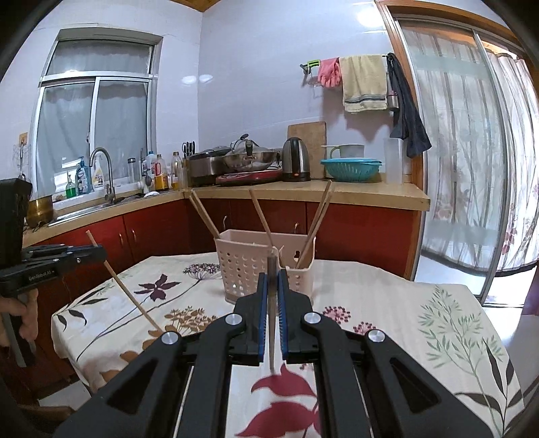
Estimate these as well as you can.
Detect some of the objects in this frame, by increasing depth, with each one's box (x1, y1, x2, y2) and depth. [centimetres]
beige plastic basket: [215, 229, 315, 303]; 35.5 cm
dark blue cloth: [387, 53, 432, 158]; 74.8 cm
yellow towel: [339, 55, 387, 113]; 79.7 cm
blue plastic basket: [321, 158, 382, 182]; 84.7 cm
pink rubber glove: [318, 58, 342, 88]; 86.4 cm
black electric kettle: [282, 137, 311, 182]; 96.2 cm
silver faucet: [90, 147, 116, 204]; 101.0 cm
wooden cutting board: [288, 121, 327, 179]; 110.9 cm

